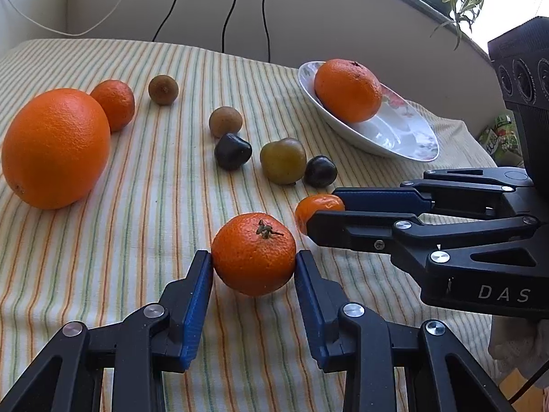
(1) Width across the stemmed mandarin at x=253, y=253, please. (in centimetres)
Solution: Looks like 3.6 centimetres.
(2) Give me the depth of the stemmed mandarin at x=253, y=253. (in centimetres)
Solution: It's 10.5 centimetres away.
